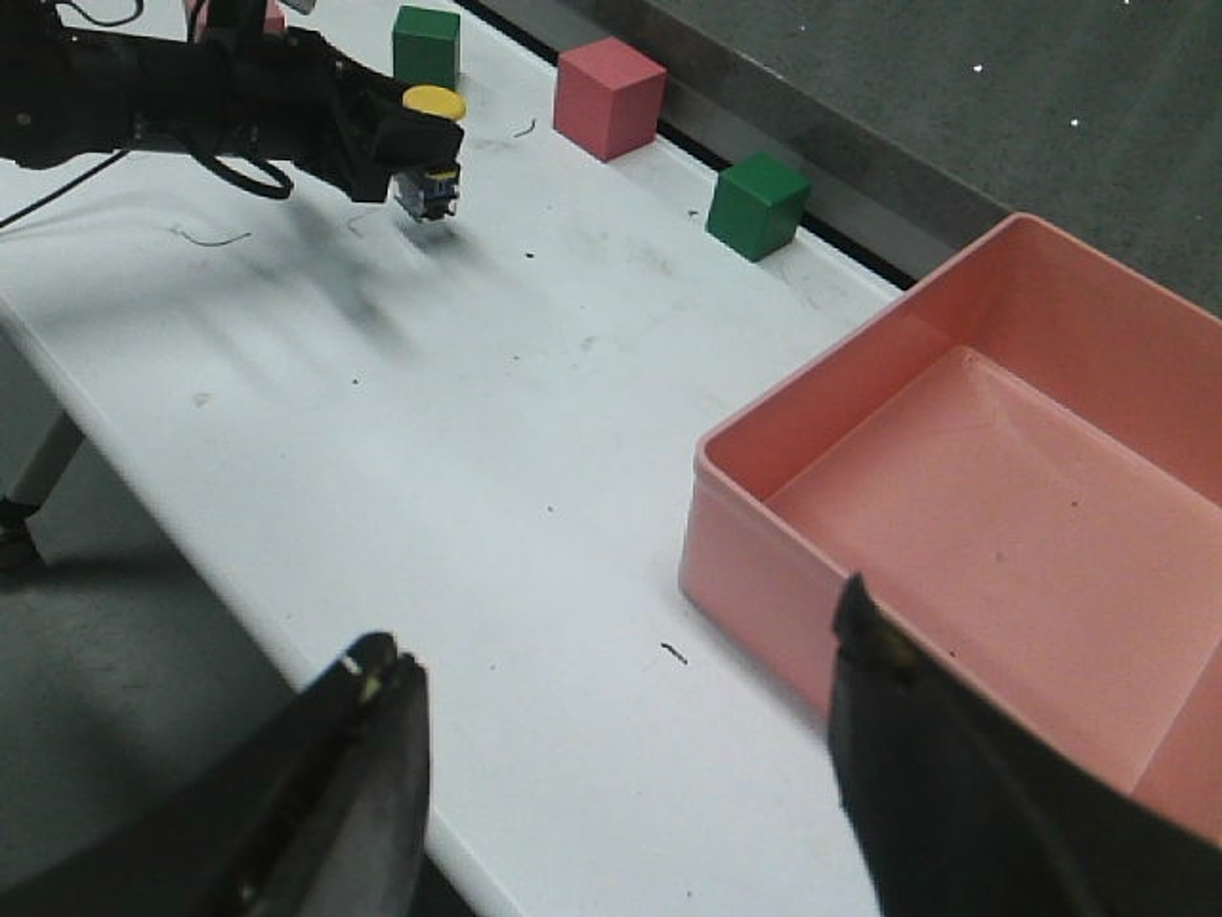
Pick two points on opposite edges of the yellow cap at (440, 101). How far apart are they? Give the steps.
Physical span ≈ 3.7 cm
Edges: (404, 93), (465, 107)
Apparent span = sqrt((465 - 404)^2 + (107 - 93)^2) = 63 px
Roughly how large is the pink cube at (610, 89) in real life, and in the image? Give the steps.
Physical span ≈ 9.3 cm
Edges: (602, 159), (616, 39)
Apparent span = sqrt((616 - 602)^2 + (159 - 39)^2) = 121 px
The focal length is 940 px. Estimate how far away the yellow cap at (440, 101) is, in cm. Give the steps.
Distance = focal length * physical span / apparent span = 940 * 3.7 / 63 = 55.2 cm
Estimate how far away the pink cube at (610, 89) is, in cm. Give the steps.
Distance = focal length * physical span / apparent span = 940 * 9.3 / 121 = 72.2 cm
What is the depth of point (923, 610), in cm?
48.3
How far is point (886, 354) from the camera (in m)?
0.524
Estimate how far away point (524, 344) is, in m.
0.581
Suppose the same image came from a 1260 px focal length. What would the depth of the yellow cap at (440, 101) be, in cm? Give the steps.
Distance = focal length * physical span / apparent span = 1260 * 3.7 / 63 = 74.0 cm
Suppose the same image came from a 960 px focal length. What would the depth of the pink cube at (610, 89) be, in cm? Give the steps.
Distance = focal length * physical span / apparent span = 960 * 9.3 / 121 = 73.8 cm
